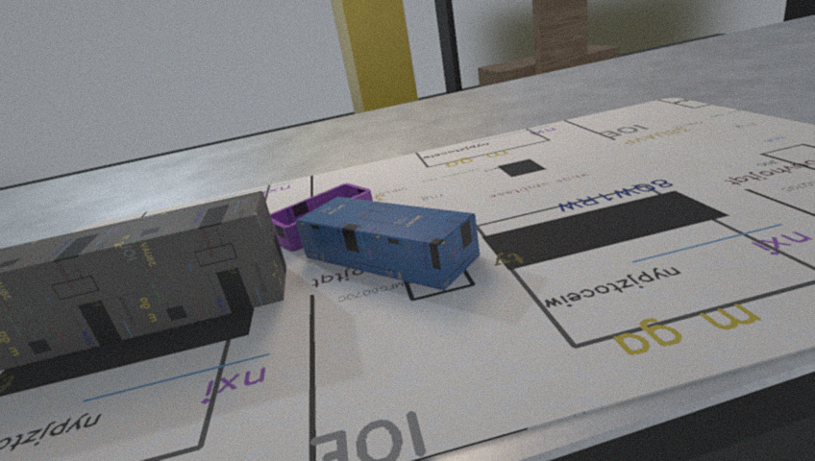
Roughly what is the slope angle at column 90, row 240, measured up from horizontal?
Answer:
0°
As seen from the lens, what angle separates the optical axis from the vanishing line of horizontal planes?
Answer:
25°
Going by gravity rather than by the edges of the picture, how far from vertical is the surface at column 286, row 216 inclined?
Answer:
0°
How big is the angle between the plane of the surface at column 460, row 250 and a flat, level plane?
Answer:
90°
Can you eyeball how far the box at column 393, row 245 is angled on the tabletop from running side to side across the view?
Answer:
36°
